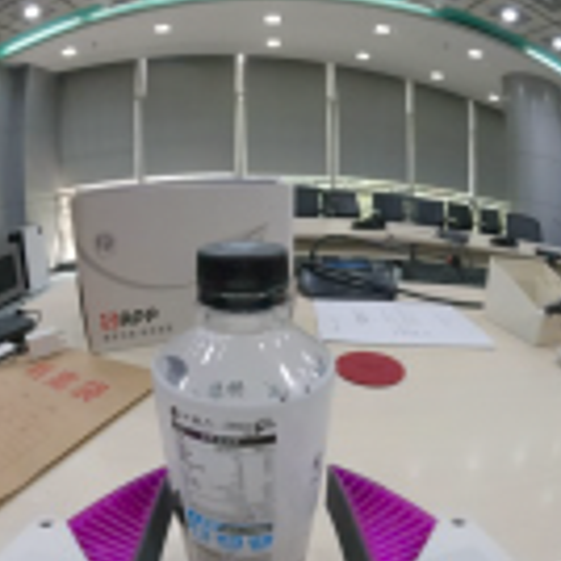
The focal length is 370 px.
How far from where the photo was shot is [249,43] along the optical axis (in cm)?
422.9

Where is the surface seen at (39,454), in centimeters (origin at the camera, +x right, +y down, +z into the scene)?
(-21.0, 14.5, 24.1)

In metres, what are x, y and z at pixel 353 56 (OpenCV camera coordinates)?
(1.115, -3.331, 4.534)

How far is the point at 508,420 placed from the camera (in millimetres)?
321

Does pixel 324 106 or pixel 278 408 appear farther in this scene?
pixel 324 106

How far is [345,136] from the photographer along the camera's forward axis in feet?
17.429

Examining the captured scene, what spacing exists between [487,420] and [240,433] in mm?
336

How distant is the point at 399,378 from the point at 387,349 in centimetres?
8.8

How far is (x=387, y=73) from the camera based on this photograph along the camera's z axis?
5068 millimetres

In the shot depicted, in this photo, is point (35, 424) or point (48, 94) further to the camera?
point (48, 94)

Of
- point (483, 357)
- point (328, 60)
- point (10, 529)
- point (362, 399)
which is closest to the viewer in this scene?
point (10, 529)

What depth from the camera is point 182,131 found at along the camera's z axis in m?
4.763

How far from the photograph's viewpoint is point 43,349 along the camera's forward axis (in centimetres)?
42.9

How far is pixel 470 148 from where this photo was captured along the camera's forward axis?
5.790 meters

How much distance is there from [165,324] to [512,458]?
1.504 ft

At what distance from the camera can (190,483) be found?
0.112 metres

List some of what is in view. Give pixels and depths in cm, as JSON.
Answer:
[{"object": "red logo", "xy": [110, 320], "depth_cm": 45.3}, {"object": "tabletop", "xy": [496, 433], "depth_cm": 30.1}]

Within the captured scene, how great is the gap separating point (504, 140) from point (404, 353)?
299.35 inches
